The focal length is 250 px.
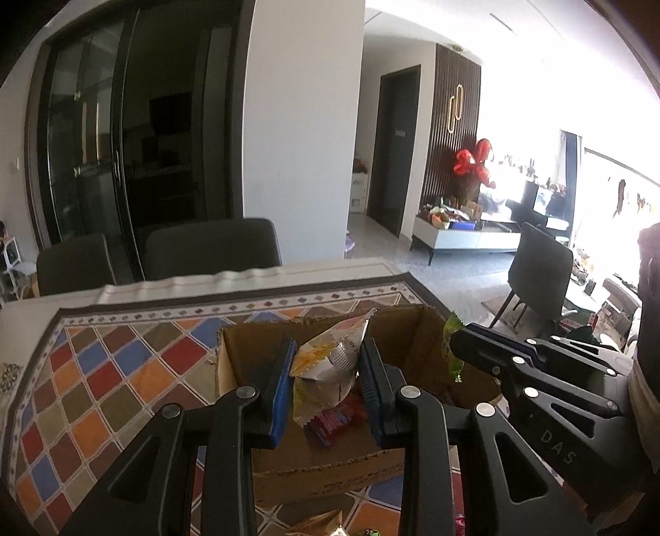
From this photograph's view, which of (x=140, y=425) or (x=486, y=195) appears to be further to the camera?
(x=486, y=195)

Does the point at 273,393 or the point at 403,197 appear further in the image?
the point at 403,197

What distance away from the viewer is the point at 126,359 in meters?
0.328

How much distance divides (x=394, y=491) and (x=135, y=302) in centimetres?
61.4

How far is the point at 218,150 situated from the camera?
45.69 inches

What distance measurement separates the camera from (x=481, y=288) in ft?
6.750

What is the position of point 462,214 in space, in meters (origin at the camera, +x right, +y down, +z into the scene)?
(1.358, -0.664, 2.237)

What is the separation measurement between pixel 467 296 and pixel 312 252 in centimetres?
138.2

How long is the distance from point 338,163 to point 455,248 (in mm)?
1646

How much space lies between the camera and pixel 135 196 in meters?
2.420

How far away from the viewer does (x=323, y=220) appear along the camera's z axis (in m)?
1.431

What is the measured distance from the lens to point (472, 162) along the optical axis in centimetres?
210.3

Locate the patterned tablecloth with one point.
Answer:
(103,371)

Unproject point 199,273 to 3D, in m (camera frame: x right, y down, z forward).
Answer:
(-0.326, -0.018, 0.593)

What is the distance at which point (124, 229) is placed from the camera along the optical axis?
3.726 feet

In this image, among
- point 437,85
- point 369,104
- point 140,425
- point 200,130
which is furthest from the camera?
point 369,104

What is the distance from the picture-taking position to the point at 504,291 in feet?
6.740

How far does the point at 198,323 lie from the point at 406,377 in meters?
0.378
